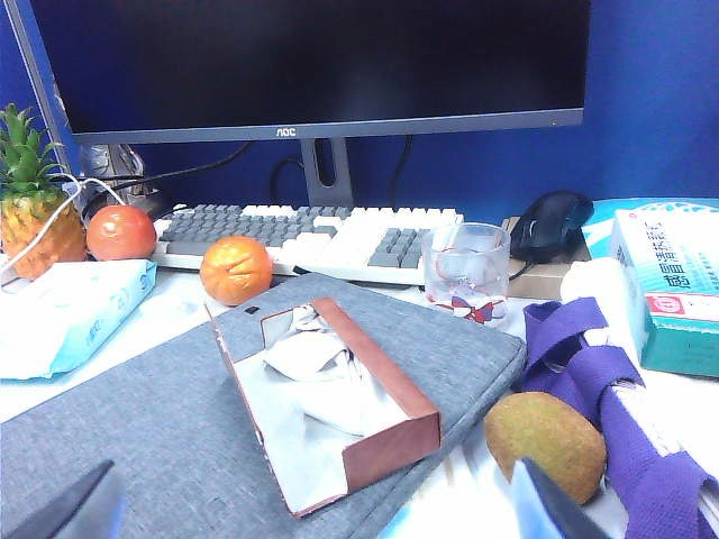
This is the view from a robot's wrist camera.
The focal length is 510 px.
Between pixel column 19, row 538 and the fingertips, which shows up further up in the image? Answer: the fingertips
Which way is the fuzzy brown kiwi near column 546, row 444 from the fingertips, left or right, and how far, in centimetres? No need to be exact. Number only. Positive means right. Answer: 11
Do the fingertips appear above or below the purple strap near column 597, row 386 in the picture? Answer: below
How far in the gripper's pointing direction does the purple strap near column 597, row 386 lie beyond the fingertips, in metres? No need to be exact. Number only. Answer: 0.16
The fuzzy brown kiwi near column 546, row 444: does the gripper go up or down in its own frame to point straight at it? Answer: down
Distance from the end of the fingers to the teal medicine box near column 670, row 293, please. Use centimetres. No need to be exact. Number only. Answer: 30
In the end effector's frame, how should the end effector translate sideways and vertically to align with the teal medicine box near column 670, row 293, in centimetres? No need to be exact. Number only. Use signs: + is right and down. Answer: 19, 10
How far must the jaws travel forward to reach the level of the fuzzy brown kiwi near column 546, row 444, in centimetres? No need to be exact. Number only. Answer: 13
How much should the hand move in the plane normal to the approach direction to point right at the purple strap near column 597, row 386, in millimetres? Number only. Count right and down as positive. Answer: 143, 138
